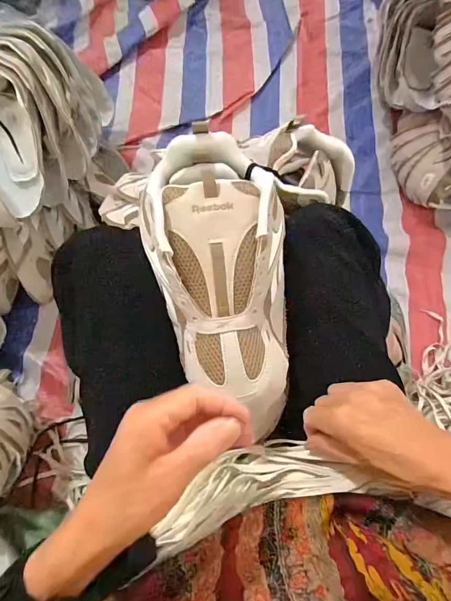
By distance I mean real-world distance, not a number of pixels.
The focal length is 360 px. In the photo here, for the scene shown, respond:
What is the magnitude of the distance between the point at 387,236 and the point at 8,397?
775 mm

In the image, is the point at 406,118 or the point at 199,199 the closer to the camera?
the point at 199,199

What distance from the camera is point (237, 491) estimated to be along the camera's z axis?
0.338 meters

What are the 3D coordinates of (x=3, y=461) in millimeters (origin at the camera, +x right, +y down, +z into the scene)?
(-328, 238, 537)

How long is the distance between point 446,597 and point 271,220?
0.962 feet

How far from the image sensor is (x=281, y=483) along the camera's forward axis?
1.104 ft

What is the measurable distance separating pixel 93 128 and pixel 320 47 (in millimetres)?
648

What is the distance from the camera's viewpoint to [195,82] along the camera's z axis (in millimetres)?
925

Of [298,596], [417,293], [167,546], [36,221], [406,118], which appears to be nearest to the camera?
[298,596]

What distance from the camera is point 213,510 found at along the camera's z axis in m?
0.325

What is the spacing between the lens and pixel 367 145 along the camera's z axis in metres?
0.840

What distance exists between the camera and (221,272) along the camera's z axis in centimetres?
30.9

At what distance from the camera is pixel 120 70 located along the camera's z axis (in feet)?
3.054

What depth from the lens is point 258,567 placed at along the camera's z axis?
10.89 inches

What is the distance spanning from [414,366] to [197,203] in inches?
23.54

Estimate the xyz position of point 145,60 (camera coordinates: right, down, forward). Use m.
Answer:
(-0.209, -0.625, 0.943)

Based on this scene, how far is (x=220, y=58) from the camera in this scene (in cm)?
94.1

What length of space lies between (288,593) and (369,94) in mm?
1032

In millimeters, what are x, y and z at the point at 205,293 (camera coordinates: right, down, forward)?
(-18, -6, 315)

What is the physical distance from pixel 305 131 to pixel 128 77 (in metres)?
0.721

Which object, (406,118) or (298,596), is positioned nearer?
(298,596)

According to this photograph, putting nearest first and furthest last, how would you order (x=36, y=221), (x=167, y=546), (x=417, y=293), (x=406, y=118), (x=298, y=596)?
(x=298, y=596) < (x=167, y=546) < (x=36, y=221) < (x=417, y=293) < (x=406, y=118)
